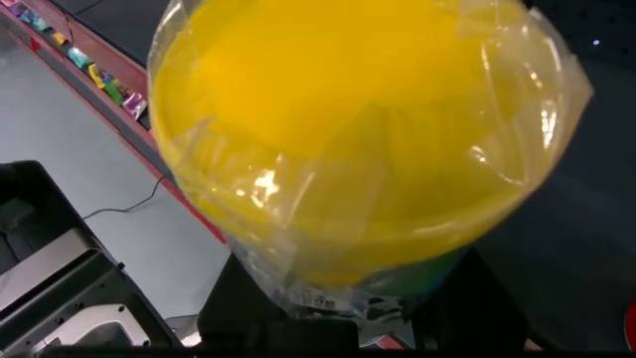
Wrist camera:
**Check which of the spot at pixel (175, 211) and the spot at pixel (595, 133) is farther from the camera.
A) the spot at pixel (175, 211)
B) the spot at pixel (595, 133)**
A)

**What's the camera's distance to the spot at pixel (534, 205)?
A) 0.05 m
B) 0.24 m
C) 0.12 m**
B)

**Please verify whether the lens is less than 3.4 m from the spot at pixel (120, 212).
A) Yes
B) No**
A)

**I need to know which is nearer the camera, the spot at pixel (16, 126) or the spot at pixel (602, 147).
A) the spot at pixel (602, 147)
B) the spot at pixel (16, 126)**
A)

**Estimate how far from the lens the spot at pixel (103, 221) is.
A) 3.02 m
B) 6.64 m
C) 14.57 m
D) 1.38 m**
D)

**What distance separates the spot at pixel (16, 126) from the spot at pixel (103, 221)?
A) 0.26 m
B) 0.47 m
C) 0.86 m
D) 1.56 m**
C)

**The spot at pixel (120, 212) from the spot at pixel (595, 133), distance?
A) 0.85 m
B) 1.55 m
C) 2.84 m**
B)

